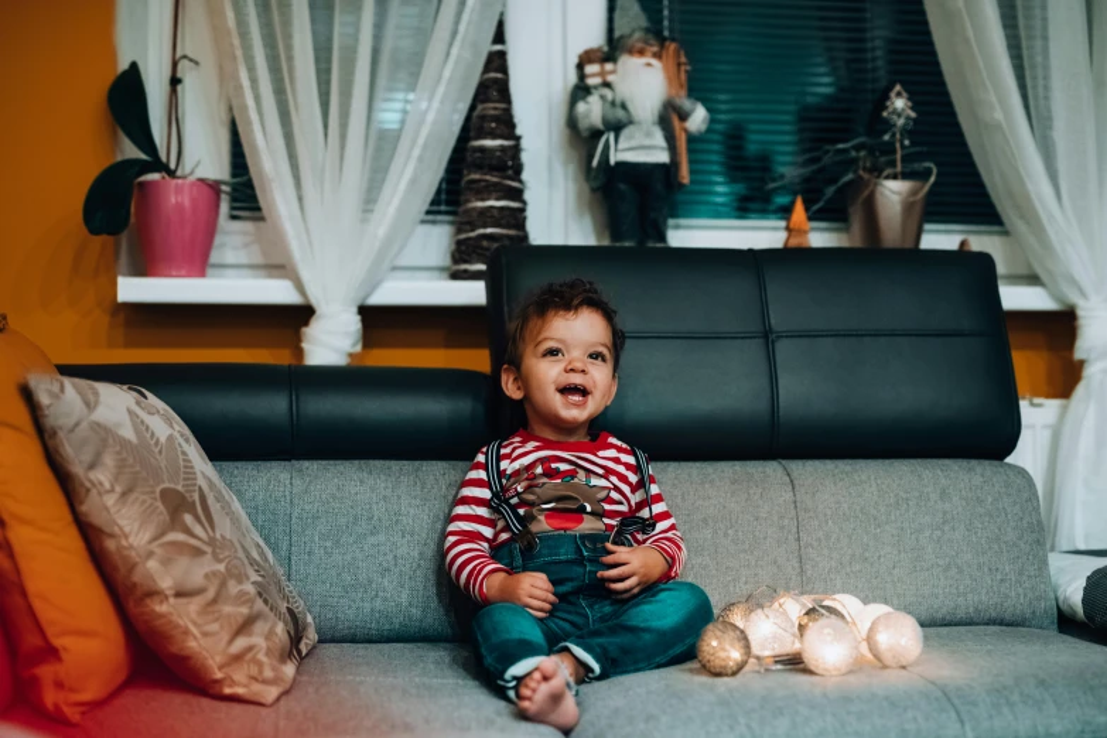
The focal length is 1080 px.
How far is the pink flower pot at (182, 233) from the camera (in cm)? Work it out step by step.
Edges: (177, 177), (177, 277)
Actual size ≈ 21.5 cm
Size in pixels = 277 - 177 = 100 px
Distance = focal length · actual size / size in pixels = 1080 · 21.5 / 100 = 232.2 cm
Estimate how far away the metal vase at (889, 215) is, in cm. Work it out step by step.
Edges: (848, 210), (924, 210)
Actual size ≈ 17.9 cm
Size in pixels = 924 - 848 = 76 px
Distance = focal length · actual size / size in pixels = 1080 · 17.9 / 76 = 254.4 cm
